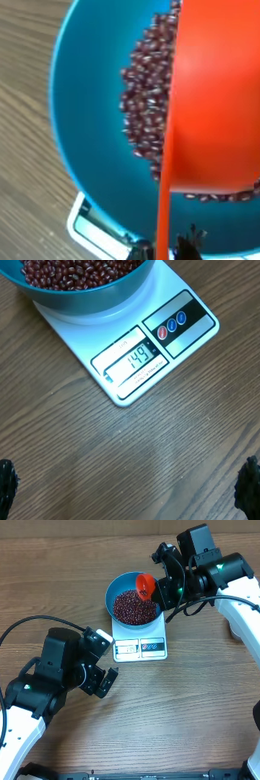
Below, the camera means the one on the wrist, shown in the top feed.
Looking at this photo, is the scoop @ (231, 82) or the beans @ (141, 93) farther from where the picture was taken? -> the beans
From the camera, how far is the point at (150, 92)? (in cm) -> ~24.1 cm
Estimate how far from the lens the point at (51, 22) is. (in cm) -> ~34.8 cm
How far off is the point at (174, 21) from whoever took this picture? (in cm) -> ~24.2 cm
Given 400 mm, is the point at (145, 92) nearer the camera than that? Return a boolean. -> true
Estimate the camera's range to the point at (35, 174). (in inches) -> ~13.5 in
